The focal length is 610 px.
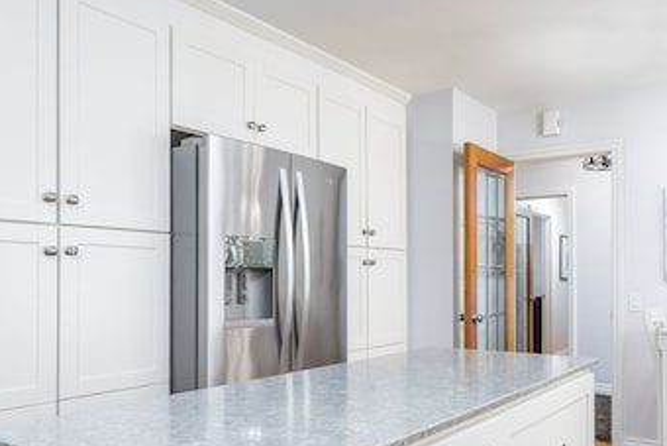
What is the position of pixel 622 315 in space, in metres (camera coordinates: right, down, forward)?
(1.89, 0.60, 3.76)

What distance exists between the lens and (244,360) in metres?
2.62

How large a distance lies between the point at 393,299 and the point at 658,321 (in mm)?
1581

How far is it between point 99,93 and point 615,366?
331 centimetres

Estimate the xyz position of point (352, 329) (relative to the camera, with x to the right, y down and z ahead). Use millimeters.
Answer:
(118, 616, 3521)

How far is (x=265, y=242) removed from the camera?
2.78m

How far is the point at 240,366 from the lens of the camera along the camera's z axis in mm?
2600

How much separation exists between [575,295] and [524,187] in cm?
123

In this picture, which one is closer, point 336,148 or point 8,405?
point 8,405

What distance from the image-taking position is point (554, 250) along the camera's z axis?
6.93 metres

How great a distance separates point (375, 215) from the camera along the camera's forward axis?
3.81m

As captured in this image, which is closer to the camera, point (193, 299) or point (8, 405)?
point (8, 405)

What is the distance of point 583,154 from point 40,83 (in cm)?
320

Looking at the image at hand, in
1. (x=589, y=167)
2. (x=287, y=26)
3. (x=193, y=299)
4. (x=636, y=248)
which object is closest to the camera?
(x=193, y=299)

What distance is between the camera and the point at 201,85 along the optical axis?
2851mm

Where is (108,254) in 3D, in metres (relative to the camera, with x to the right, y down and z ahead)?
(-0.83, 0.13, 2.44)

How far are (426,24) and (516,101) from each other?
1420 millimetres

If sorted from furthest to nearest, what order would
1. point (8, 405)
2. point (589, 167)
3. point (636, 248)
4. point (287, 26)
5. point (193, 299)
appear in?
1. point (589, 167)
2. point (636, 248)
3. point (287, 26)
4. point (193, 299)
5. point (8, 405)

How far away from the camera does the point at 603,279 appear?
580 cm

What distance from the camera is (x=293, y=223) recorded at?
290 cm

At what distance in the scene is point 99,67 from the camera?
248 centimetres

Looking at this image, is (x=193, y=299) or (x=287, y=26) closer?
(x=193, y=299)

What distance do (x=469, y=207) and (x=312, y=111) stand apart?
1.10 m
